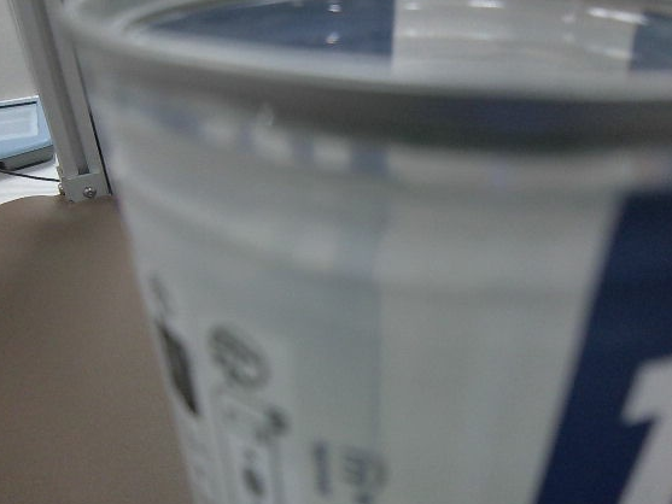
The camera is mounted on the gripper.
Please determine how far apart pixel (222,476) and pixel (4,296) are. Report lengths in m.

0.285 metres

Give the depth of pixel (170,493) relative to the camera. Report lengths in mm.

252 millimetres

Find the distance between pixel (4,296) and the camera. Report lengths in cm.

37.4 centimetres

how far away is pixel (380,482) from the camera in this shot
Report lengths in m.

0.138 metres

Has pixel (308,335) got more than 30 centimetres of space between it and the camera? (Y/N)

N

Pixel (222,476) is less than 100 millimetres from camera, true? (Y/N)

N

